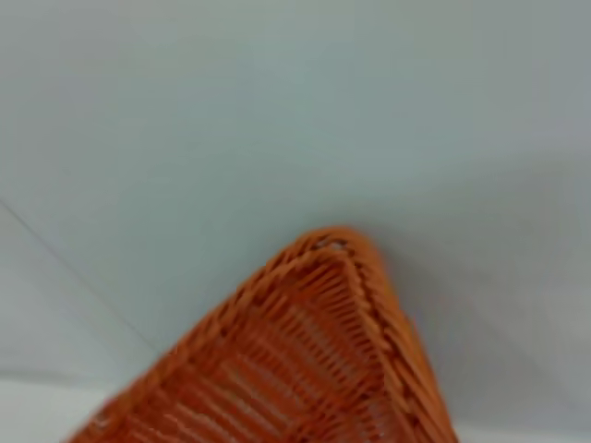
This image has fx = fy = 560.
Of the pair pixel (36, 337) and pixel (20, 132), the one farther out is pixel (36, 337).
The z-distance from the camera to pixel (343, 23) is 7.5 inches.
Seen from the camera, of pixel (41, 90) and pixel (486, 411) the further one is pixel (486, 411).
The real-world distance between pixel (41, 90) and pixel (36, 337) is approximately 13.2 inches.
